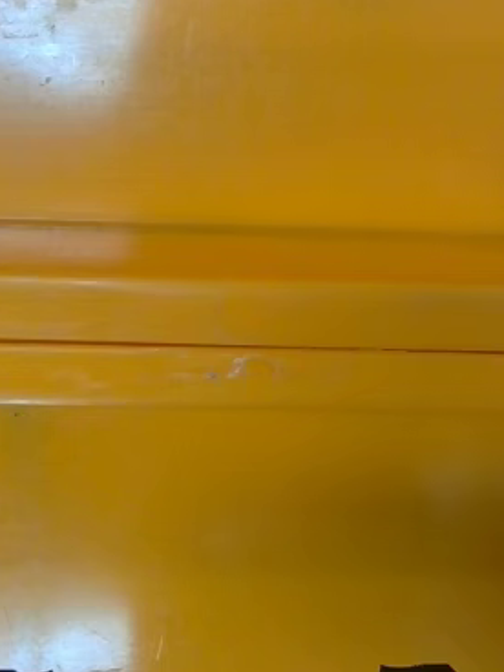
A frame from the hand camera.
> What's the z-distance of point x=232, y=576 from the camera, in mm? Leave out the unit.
249
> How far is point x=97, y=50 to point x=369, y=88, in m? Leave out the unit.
0.079
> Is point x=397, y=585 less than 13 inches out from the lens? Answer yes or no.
yes
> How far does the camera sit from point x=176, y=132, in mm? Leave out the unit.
212
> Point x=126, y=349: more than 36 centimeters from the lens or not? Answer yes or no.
no
